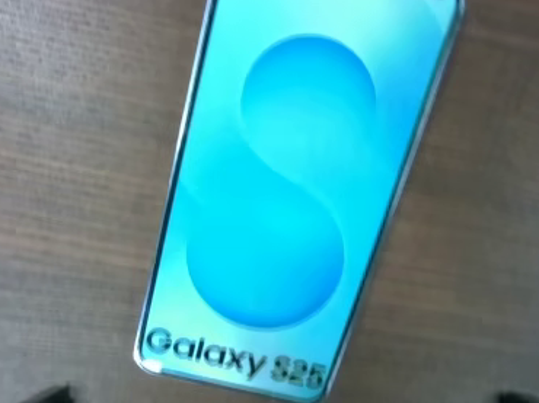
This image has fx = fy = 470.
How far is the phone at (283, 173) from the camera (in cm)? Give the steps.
True span ≈ 7.4 cm
Edge pixels: (177, 151), (396, 198)
Span in the image = √((396 − 177)² + (198 − 151)²) = 224 px
Distance = focal length × true span ÷ span in the image = 470 × 7.4 ÷ 224 = 15.5 cm
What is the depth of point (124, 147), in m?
0.152
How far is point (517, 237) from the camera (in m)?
0.172
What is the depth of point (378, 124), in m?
0.150
